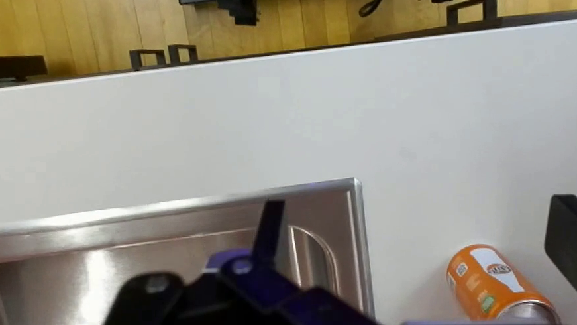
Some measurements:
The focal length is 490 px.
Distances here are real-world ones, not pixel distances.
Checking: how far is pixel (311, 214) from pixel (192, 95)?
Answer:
0.135 meters.
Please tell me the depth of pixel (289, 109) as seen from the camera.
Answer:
0.391 meters.
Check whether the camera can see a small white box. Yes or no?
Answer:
No.
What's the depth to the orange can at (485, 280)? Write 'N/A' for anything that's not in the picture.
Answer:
0.367 meters.
